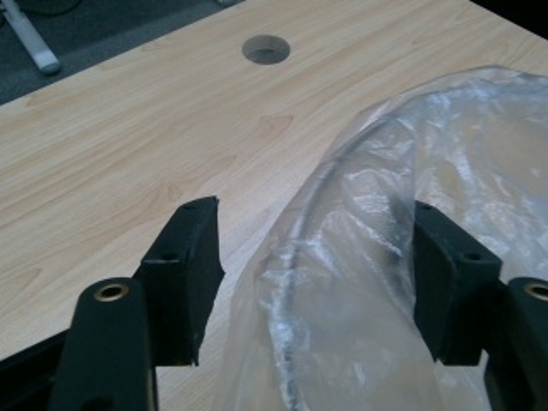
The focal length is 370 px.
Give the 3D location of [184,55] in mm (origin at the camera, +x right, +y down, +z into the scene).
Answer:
(-91, -152, 374)

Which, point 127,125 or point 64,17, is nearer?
point 127,125

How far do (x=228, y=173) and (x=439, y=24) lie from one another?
30.9 centimetres

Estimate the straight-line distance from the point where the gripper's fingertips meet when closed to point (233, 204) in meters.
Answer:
0.173

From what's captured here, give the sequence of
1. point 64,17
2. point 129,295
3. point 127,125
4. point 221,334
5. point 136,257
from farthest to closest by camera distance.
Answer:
1. point 64,17
2. point 127,125
3. point 136,257
4. point 221,334
5. point 129,295

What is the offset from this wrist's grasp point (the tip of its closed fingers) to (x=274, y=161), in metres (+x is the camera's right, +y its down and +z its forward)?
(-0.007, -0.043, 0.192)

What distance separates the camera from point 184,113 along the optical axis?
0.331 meters

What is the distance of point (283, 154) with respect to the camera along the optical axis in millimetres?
310

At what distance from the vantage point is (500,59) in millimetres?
390

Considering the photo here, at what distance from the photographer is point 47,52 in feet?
4.341

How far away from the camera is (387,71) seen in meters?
0.372

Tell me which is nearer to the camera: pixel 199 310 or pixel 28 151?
pixel 199 310

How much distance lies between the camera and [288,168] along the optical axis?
30.2cm

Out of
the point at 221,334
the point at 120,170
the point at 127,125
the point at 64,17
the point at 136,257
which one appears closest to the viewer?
the point at 221,334

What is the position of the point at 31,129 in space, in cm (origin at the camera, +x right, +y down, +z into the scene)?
(-21.0, -6.6, 31.6)

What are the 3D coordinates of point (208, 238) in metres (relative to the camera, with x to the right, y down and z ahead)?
(-0.017, 0.009, 0.097)

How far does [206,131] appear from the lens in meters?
0.321

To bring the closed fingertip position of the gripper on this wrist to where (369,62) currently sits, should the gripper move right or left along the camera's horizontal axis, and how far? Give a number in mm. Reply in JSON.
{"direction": "right", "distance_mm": 88}

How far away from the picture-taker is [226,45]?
1.264ft

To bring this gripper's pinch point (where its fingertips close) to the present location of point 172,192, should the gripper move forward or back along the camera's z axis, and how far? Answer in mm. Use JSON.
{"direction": "forward", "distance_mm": 173}

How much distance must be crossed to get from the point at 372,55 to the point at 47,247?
34.4 cm

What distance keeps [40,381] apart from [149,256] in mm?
30

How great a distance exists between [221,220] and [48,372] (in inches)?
8.12

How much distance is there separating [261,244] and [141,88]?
0.198m

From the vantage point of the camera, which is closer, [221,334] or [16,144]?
[221,334]

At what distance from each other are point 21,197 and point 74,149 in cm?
5.5

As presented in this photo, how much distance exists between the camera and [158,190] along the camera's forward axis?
0.287 m
